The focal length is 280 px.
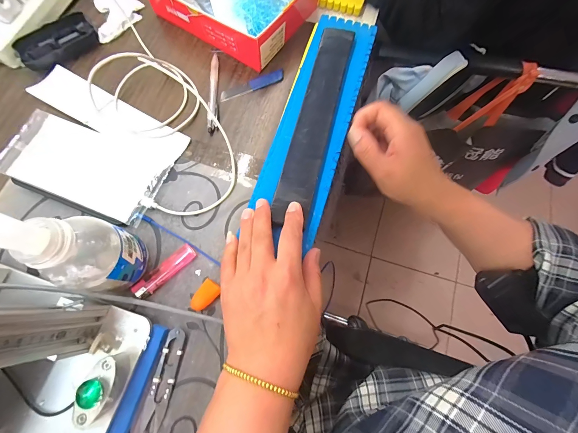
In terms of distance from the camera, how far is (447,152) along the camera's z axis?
23.07 inches

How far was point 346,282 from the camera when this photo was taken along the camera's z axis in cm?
96.2

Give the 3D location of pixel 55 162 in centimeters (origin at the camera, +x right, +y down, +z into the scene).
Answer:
(-30.5, -7.1, 36.5)

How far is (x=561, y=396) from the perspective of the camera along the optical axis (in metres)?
0.164

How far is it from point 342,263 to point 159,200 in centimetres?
74.1

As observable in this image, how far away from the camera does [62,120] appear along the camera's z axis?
1.252ft

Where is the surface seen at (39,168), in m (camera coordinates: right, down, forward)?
(-0.322, -0.062, 0.360)

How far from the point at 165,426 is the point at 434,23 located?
2.089 ft

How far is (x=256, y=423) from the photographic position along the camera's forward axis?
197mm

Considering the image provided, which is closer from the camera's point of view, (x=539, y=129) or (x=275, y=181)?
(x=275, y=181)

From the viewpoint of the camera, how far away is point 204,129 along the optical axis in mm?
389

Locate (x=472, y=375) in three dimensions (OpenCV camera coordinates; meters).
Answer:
(0.132, 0.114, 0.202)

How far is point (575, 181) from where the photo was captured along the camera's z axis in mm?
1045

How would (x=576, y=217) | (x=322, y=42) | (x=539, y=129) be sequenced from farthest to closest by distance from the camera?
(x=576, y=217) > (x=539, y=129) > (x=322, y=42)

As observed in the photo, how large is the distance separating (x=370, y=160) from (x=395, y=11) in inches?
12.60

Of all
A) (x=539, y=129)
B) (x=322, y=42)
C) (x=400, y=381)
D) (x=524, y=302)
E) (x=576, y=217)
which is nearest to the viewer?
(x=524, y=302)

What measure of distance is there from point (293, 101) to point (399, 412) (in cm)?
32.9

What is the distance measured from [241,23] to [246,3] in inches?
1.14

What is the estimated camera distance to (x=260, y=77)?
1.369 ft

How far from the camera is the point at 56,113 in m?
0.385

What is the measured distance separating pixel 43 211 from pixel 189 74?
27.2 centimetres

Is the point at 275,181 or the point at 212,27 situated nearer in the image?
the point at 275,181

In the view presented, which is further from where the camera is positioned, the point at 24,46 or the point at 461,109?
the point at 461,109
